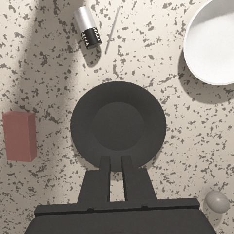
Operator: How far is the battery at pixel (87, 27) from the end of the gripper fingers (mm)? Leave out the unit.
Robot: 187
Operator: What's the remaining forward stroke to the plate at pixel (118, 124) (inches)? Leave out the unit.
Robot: 4.6
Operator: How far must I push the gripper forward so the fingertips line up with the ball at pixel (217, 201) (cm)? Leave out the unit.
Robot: 8.0
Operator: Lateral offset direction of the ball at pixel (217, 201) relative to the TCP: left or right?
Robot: right
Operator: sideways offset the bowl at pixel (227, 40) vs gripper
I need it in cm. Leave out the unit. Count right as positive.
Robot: +17.7
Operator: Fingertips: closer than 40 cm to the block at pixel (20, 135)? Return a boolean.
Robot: true
